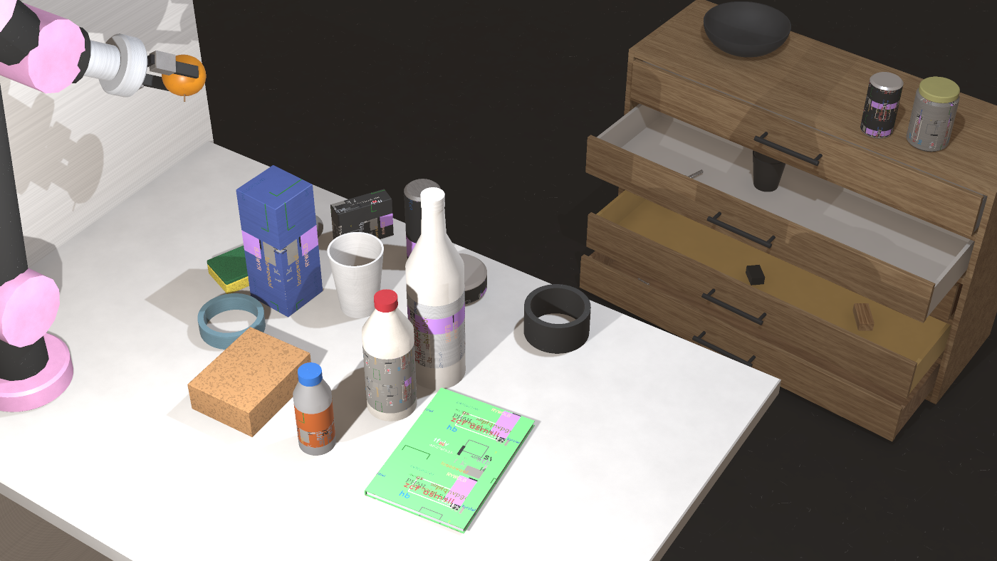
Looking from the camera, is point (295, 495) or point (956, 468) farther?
point (956, 468)

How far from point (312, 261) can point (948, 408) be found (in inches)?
67.06

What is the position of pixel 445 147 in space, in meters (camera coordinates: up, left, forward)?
(0.360, 0.144, 3.917)

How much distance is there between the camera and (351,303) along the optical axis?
2.04 metres

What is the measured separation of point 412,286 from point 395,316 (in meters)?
0.05

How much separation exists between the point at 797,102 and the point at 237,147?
1.59 m

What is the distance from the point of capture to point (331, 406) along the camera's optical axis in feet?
6.01

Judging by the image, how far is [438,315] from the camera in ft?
6.13

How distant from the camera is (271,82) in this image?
4.16 meters

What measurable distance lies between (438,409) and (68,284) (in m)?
0.61

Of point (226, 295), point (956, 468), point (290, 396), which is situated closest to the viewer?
point (290, 396)

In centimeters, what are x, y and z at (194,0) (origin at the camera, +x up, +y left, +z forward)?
(87.6, 95.1, 451.9)

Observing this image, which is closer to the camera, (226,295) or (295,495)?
(295,495)

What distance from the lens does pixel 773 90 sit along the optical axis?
308.1cm

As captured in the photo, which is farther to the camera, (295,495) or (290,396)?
(290,396)

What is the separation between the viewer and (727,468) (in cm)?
303.3

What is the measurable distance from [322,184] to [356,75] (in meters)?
0.53

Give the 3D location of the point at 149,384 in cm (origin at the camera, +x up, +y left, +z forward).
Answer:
(-14.1, 47.4, 196.1)

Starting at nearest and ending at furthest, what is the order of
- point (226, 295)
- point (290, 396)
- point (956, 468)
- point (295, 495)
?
point (295, 495) → point (290, 396) → point (226, 295) → point (956, 468)

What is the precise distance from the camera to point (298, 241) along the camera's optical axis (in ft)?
6.60

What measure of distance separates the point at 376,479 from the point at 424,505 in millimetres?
75

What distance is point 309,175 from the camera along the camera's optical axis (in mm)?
3816

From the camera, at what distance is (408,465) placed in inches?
72.34
